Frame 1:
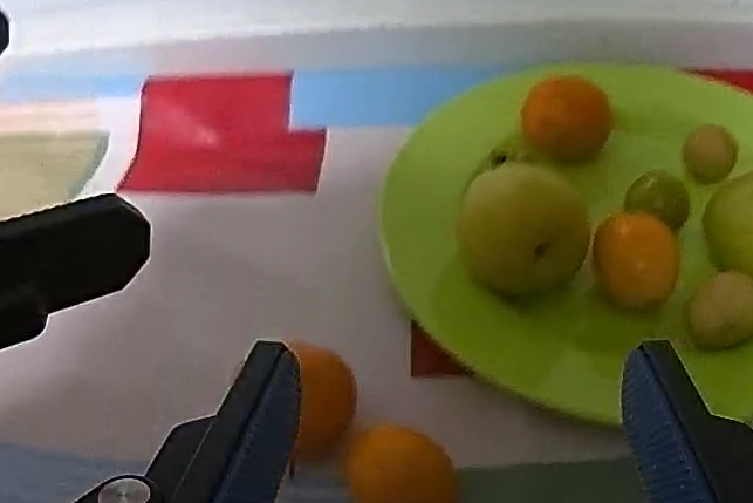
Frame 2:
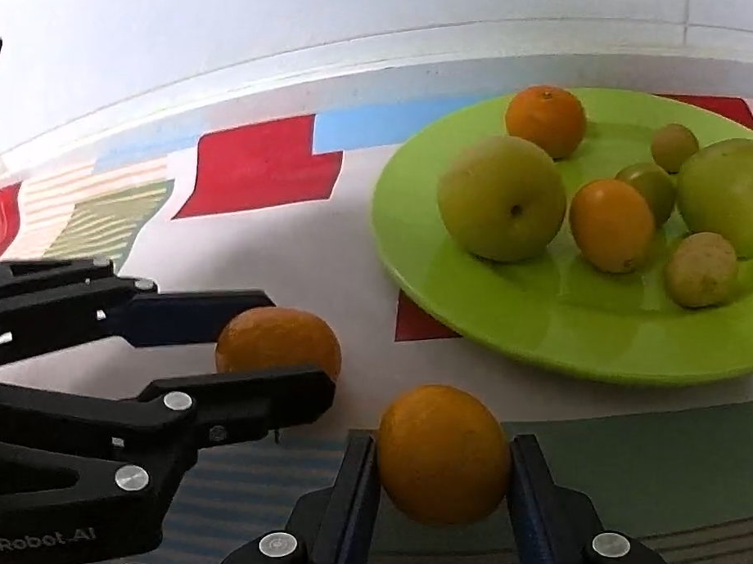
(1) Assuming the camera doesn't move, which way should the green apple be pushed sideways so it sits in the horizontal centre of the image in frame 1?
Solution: left
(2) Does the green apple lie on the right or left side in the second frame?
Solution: right
